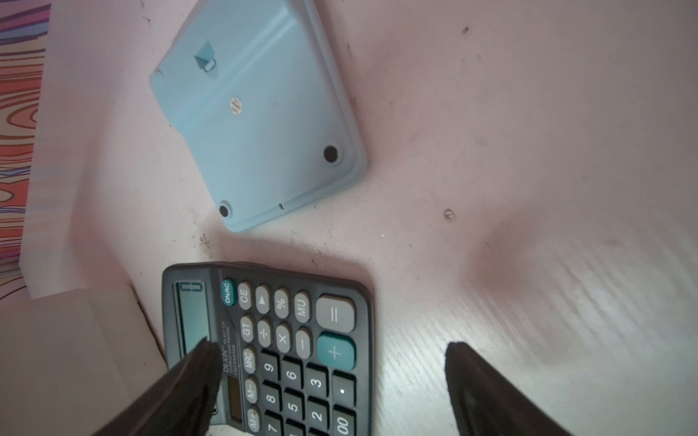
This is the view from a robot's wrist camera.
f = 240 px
Can you tell if the surface at (409, 232) is more than 6.6 cm away from the camera? Return a boolean.
Answer:
true
How far is the surface at (231, 318) from me, looking through this camera (centimeters)? Leave out the unit.
Answer:
17.3
What distance separates the surface at (311, 109) from the camera (centimeters)? Leave out the unit.
Answer:
12.5
Is the distance from the camera to the surface at (567, 189) greater than the distance to the surface at (89, 294)? Return a boolean.
Answer:
false
